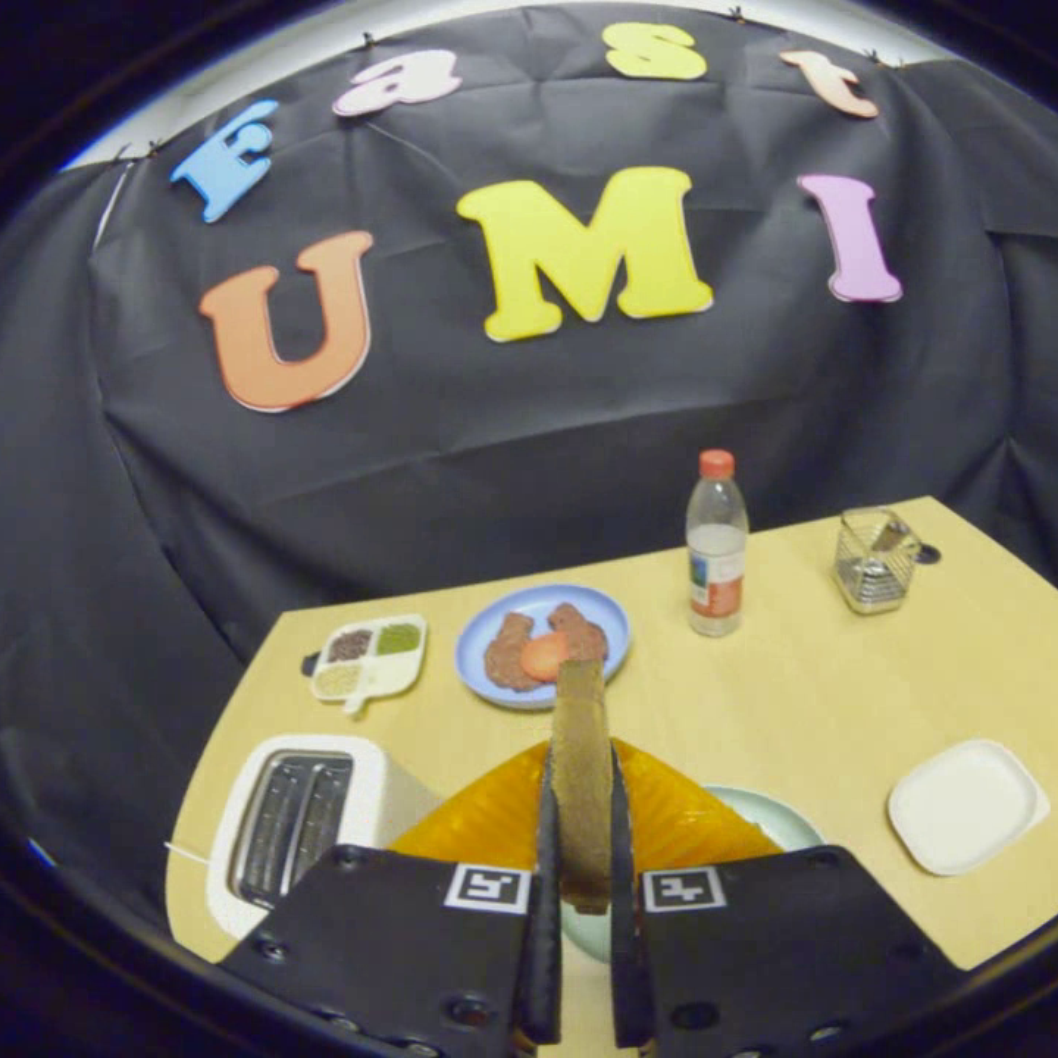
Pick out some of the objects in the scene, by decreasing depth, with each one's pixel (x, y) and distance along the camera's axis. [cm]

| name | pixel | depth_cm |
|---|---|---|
| blue plate | [537, 603] | 60.4 |
| orange letter | [254, 375] | 57.2 |
| yellow letter | [638, 218] | 55.5 |
| white divided sauce dish | [362, 678] | 49.3 |
| plastic bottle | [716, 512] | 44.2 |
| light green plate | [781, 823] | 28.1 |
| white toaster | [294, 798] | 20.6 |

